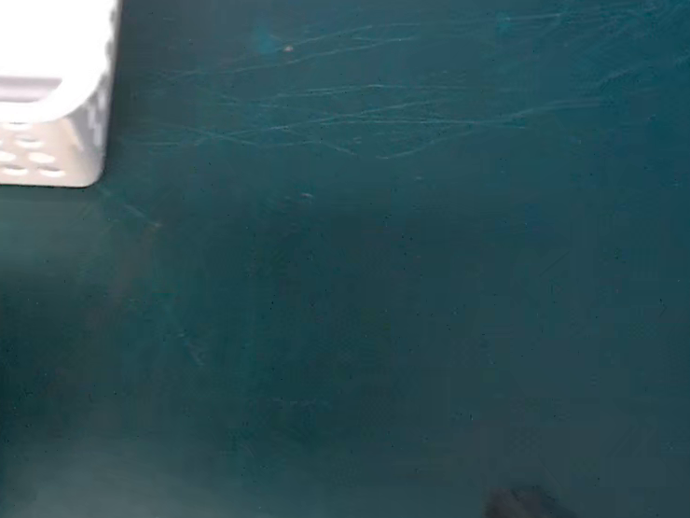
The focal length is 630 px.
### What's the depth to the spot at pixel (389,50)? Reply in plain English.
Along the camera's viewing axis, the spot at pixel (389,50) is 29.4 cm out.

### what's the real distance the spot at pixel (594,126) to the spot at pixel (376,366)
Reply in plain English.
The estimated distance from the spot at pixel (376,366) to the spot at pixel (594,126) is 14.0 cm.

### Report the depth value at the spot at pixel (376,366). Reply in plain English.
Looking through the camera, the spot at pixel (376,366) is about 25.7 cm away.

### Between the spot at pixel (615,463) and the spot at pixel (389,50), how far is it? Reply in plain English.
The direct distance between the spot at pixel (389,50) and the spot at pixel (615,463) works out to 17.4 cm.

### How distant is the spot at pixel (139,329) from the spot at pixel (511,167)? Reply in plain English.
The Euclidean distance from the spot at pixel (511,167) to the spot at pixel (139,329) measures 16.9 cm.

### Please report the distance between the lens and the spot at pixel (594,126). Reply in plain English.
The range from the camera to the spot at pixel (594,126) is 30.5 cm.

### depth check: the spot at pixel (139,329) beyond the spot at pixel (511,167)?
No.

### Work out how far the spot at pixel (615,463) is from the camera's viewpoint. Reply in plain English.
From the lens, the spot at pixel (615,463) is about 26.7 cm away.

